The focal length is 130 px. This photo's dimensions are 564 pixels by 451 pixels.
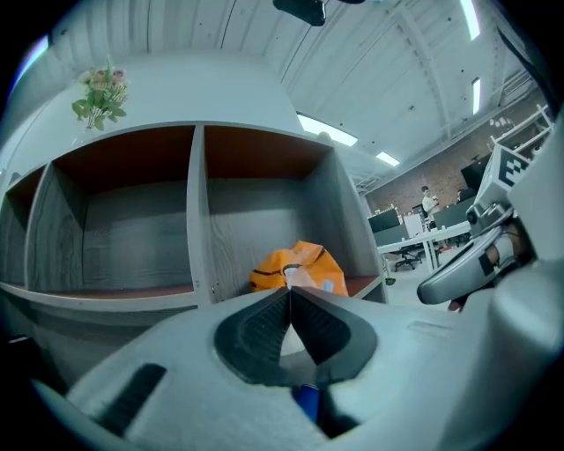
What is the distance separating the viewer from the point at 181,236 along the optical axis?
0.204 metres

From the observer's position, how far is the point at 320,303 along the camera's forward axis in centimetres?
7.6

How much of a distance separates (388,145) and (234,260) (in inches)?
168.58

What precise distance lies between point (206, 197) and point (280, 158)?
164 mm

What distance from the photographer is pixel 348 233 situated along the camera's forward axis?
9.87 inches

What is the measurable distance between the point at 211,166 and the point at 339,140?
2.238 m

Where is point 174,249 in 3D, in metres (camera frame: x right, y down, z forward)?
(-0.191, 0.047, 0.193)

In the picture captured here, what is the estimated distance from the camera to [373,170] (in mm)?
3837

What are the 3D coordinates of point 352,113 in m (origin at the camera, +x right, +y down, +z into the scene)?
(1.177, -1.904, 1.764)

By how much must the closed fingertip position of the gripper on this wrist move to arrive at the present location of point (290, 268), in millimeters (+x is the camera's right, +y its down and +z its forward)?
(-2, -11, 11)

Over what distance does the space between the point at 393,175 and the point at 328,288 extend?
6028 millimetres

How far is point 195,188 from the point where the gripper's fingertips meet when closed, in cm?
13.2

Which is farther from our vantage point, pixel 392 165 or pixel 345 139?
pixel 392 165

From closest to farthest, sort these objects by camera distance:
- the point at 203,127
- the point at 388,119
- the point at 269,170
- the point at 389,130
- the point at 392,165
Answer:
the point at 203,127, the point at 269,170, the point at 388,119, the point at 389,130, the point at 392,165

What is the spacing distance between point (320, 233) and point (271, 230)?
0.402 feet

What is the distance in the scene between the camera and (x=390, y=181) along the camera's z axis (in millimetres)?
4310

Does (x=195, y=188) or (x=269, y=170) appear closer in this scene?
(x=195, y=188)

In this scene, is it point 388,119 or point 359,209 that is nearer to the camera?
point 359,209

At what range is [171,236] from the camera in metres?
0.196

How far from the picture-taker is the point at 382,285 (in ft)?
0.618

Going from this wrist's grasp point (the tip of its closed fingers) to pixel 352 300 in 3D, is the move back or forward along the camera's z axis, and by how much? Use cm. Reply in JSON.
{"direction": "back", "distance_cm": 3.8}

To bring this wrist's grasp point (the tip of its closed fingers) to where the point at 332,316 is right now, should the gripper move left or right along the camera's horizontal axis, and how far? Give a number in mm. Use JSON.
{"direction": "right", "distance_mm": 18}

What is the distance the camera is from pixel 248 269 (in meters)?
0.234

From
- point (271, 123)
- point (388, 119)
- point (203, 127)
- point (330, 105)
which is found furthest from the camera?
point (388, 119)

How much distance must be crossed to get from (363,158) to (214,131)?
4.095 metres

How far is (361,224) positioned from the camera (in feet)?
0.736

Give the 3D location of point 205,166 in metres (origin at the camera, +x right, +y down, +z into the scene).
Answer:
(-0.130, -0.095, 0.193)
